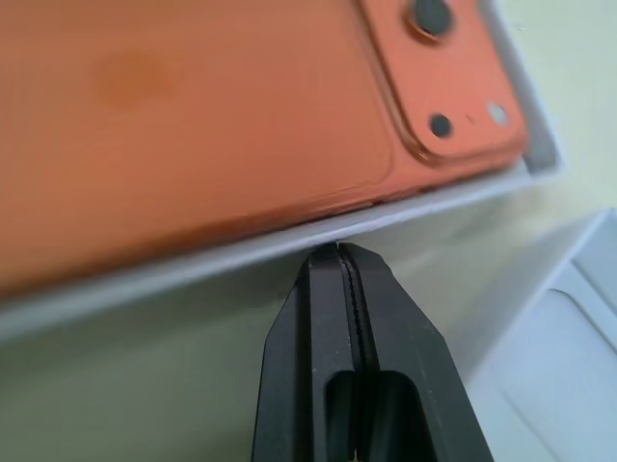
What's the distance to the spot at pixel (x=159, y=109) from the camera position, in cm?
7.7 cm

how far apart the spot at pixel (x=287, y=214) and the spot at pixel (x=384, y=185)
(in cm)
2.4 cm

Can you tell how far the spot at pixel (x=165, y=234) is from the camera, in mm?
73 mm

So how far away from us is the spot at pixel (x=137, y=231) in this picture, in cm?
7.2 cm

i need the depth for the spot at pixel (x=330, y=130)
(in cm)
8.5 cm

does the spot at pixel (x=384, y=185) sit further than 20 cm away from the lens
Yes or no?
no

